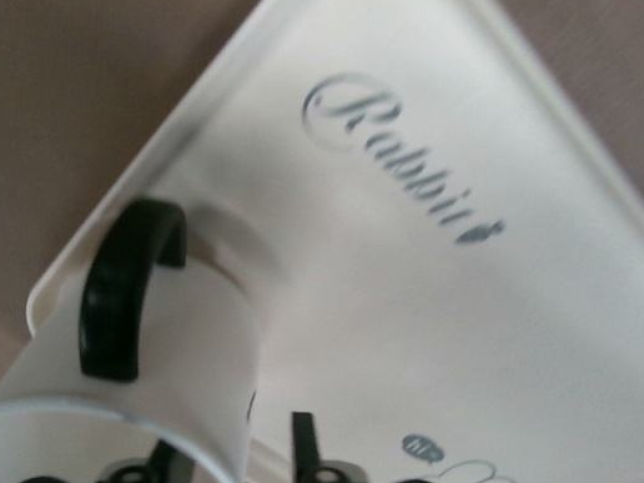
The camera sees the tray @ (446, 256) at a depth of 18.8 cm.
To center the tray on the tool axis, the gripper moves 7.8 cm right and 6.7 cm up.
